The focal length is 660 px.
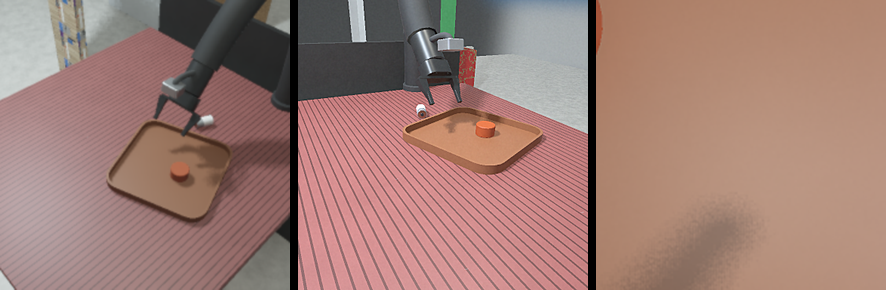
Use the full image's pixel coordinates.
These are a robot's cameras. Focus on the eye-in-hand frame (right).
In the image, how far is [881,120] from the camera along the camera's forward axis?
189 millimetres

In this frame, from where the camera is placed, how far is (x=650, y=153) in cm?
19.2

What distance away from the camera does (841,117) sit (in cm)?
19.0

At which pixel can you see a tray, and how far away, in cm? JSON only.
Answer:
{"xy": [772, 84], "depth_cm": 19.2}

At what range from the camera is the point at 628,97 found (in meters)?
0.194

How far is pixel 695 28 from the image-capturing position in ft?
0.642

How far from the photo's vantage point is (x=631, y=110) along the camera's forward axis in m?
0.194
